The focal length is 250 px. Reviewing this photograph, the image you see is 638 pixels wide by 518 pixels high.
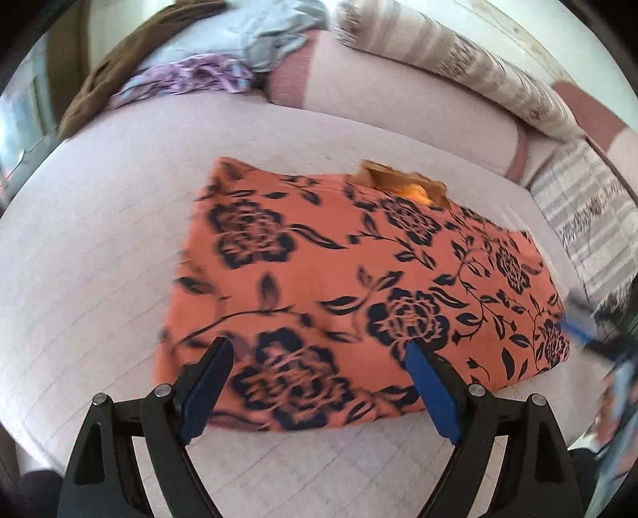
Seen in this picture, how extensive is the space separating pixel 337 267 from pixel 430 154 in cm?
40.9

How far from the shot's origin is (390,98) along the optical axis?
16.86 inches

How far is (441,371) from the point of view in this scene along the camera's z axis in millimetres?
79

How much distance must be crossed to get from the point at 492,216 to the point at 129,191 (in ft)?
1.819

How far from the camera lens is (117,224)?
186mm

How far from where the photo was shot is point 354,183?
10.78 inches

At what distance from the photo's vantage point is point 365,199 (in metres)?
0.257

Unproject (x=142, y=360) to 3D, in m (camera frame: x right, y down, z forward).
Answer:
(-0.126, 0.063, 0.135)

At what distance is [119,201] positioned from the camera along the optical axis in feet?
0.659

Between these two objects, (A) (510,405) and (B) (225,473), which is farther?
(B) (225,473)

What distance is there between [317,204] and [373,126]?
1.126 ft

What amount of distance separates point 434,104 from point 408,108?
7.3cm

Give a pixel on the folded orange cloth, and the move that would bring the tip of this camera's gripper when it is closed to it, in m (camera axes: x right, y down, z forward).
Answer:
(338, 279), offset (0.016, -0.030, 0.063)

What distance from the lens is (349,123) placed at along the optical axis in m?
0.421

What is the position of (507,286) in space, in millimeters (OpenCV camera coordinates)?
(233, 17, 238)

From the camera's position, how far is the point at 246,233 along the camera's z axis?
0.197 metres

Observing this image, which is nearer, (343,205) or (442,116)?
(343,205)

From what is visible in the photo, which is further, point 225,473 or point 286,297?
point 286,297
